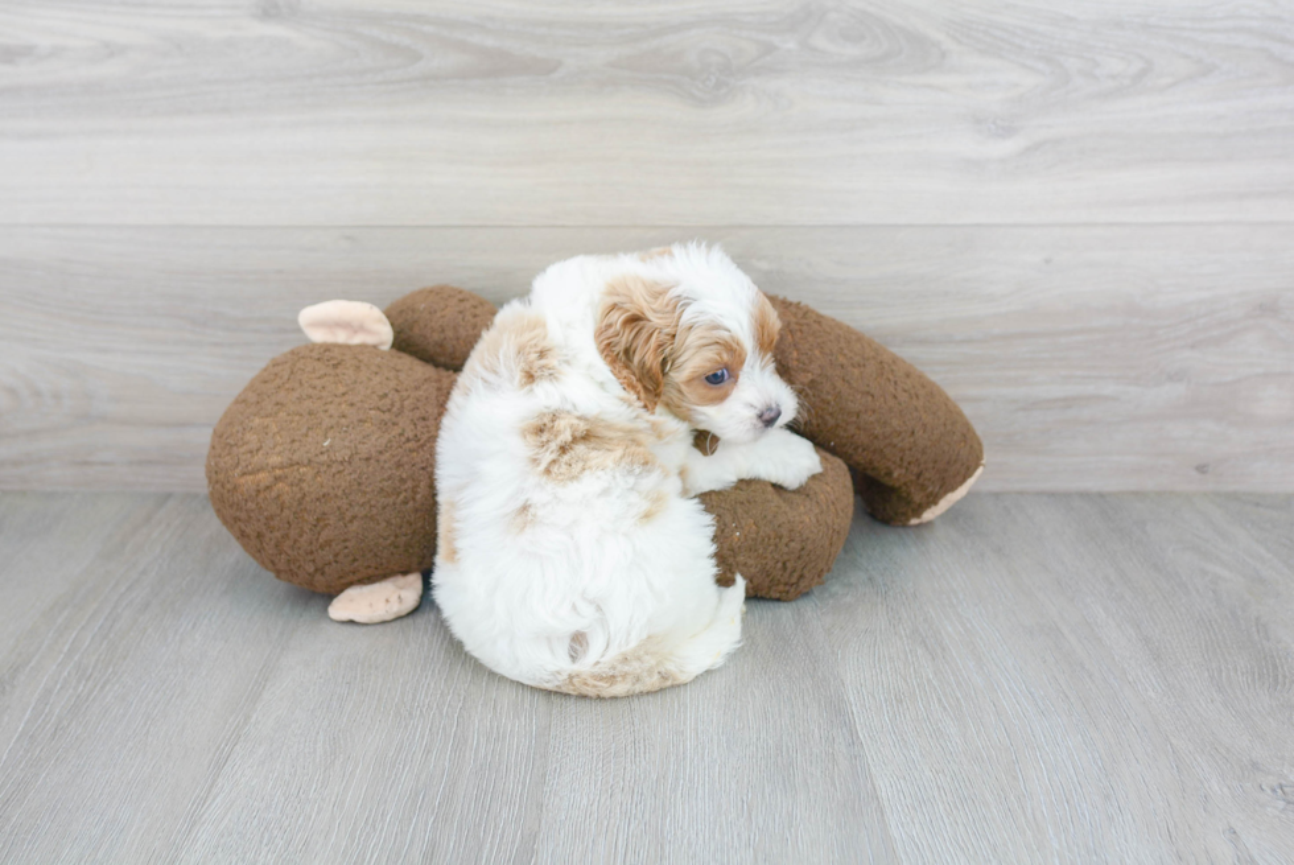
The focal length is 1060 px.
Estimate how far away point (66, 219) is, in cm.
68.1
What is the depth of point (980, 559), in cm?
67.3
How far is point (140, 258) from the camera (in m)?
0.69
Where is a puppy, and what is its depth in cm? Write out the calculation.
Pixel: (608, 470)
Opposite edges: (536, 684), (683, 244)
Size in pixels = sqrt((683 - 536)**2 + (684 - 244)**2) = 464 px
Real size ~ 23.5 cm
Depth = focal length * real size / size in pixels = 1060 * 23.5 / 464 = 53.7 cm
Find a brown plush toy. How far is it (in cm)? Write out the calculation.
Pixel: (391, 396)
Opposite edges: (211, 454), (977, 449)
Size in pixels = sqrt((977 - 211)**2 + (454 - 449)**2) = 766 px
Real size ~ 43.8 cm
Depth = focal length * real size / size in pixels = 1060 * 43.8 / 766 = 60.6 cm
